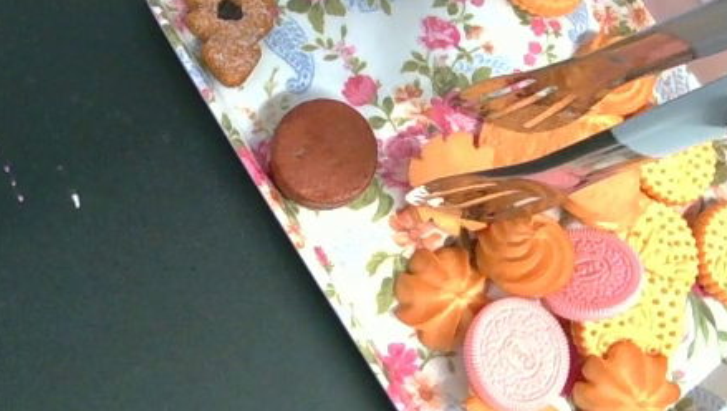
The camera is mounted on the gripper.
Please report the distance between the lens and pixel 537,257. 30.3cm
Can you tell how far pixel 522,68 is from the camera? 34.1cm
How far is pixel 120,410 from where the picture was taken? 26.7cm
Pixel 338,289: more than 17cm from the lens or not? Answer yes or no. Yes
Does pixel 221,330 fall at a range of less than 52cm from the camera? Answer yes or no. Yes
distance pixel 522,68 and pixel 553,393 14.4cm
